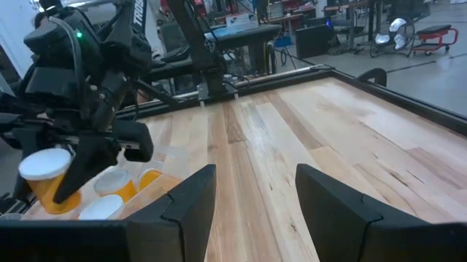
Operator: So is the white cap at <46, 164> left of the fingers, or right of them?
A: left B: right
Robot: A
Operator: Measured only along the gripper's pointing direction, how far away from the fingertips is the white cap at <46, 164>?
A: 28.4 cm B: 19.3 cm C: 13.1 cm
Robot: C
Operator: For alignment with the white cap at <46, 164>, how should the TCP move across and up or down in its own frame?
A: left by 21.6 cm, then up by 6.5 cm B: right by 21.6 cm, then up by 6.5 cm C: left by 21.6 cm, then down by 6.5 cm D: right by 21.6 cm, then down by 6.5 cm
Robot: C
